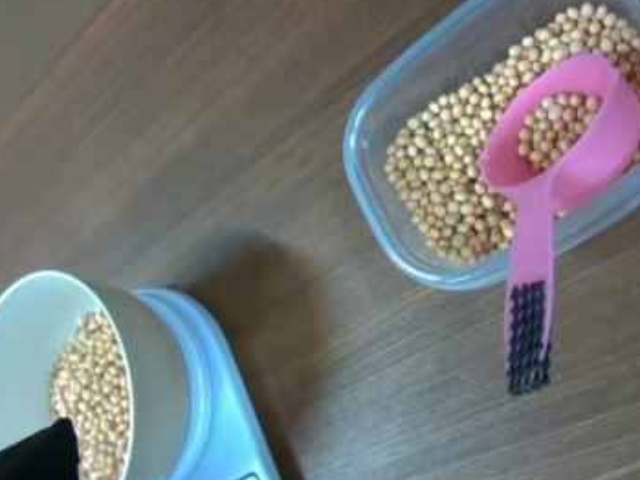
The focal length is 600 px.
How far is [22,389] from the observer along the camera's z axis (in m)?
0.44

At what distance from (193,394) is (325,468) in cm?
9.6

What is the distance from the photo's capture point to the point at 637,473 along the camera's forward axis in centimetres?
27.6

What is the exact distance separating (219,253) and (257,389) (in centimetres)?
10.3

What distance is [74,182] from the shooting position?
551 millimetres

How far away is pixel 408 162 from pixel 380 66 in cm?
9.8

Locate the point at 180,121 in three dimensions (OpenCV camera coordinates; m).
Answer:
(-0.109, -0.094, 0.481)

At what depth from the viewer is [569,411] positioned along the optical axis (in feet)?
0.97

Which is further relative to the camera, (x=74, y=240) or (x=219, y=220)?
(x=74, y=240)

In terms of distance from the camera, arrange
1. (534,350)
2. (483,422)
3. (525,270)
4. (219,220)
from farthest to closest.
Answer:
(219,220) → (483,422) → (525,270) → (534,350)

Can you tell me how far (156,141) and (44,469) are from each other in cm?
43.2

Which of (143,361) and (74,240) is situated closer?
(143,361)

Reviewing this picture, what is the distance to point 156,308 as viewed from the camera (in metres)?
0.42

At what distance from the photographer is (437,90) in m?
0.31

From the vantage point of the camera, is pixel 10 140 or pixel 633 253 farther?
pixel 10 140

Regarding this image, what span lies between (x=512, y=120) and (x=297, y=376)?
21.3 cm

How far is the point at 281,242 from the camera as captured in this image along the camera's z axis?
1.353 feet

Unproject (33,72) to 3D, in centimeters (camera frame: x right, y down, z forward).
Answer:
(-27.2, -16.0, 58.8)

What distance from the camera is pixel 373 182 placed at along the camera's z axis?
0.989 feet

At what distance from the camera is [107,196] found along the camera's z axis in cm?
52.4

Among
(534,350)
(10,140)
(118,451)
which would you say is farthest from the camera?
(10,140)

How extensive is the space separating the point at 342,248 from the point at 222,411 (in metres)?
0.13

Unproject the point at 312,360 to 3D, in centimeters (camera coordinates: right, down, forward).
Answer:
(-0.4, 7.8, 38.9)
